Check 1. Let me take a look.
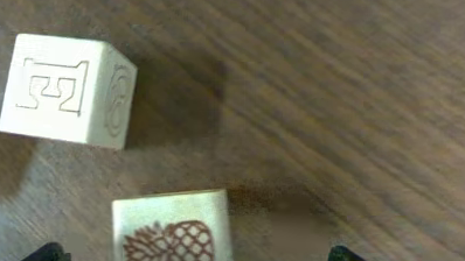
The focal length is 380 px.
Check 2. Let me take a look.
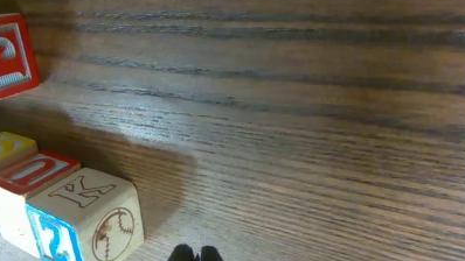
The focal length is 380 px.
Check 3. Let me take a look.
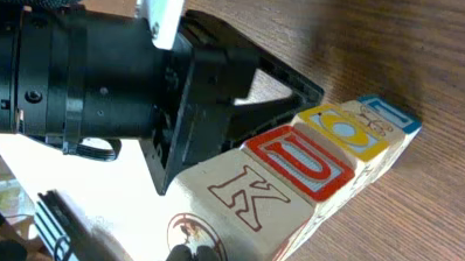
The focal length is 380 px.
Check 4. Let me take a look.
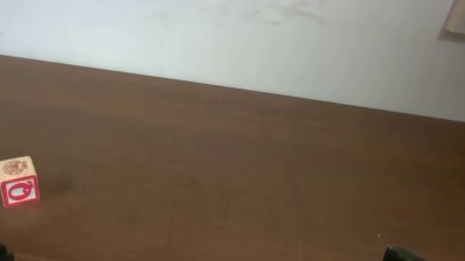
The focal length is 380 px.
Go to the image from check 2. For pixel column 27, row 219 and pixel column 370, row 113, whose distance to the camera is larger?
It would be pixel column 27, row 219.
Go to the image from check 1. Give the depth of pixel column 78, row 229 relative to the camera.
Around 5.2 inches.
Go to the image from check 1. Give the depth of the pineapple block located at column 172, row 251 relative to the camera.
Maybe 3.9 inches.
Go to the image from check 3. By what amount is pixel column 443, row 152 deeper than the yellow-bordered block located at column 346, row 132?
1.4 inches more distance.
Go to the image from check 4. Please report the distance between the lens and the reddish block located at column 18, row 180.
Around 12.2 inches.
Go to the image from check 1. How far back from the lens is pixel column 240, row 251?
Its depth is about 5.0 inches.
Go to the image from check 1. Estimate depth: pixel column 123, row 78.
The depth is 4.8 inches.
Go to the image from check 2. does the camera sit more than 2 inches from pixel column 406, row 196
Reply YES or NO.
YES
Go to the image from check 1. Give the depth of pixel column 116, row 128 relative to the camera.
I'd estimate 4.9 inches.
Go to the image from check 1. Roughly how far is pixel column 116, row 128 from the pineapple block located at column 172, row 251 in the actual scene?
Just about 1.9 inches.
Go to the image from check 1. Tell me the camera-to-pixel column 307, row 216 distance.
About 5.0 inches from the camera.
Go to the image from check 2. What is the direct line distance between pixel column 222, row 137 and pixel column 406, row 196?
They're about 2.0 inches apart.
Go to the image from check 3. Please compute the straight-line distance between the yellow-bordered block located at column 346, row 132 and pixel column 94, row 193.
Looks like 13.6 inches.
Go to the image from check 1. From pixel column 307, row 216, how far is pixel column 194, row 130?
Close to 1.9 inches.
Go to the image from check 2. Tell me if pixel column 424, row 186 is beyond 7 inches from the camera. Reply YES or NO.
NO
